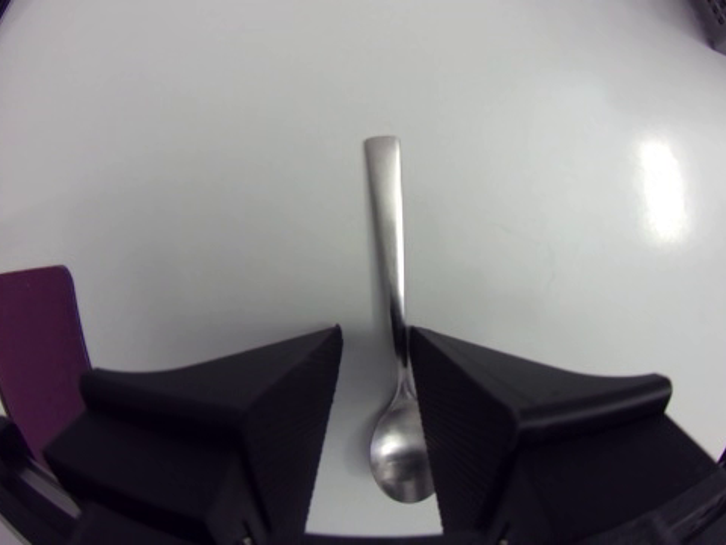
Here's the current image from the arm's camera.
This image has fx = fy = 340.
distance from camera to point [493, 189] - 0.11 meters.
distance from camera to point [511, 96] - 0.10 meters.
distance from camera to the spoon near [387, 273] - 0.11 meters.
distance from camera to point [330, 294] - 0.12 meters.
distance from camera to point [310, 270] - 0.12 meters.
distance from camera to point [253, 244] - 0.12 meters.
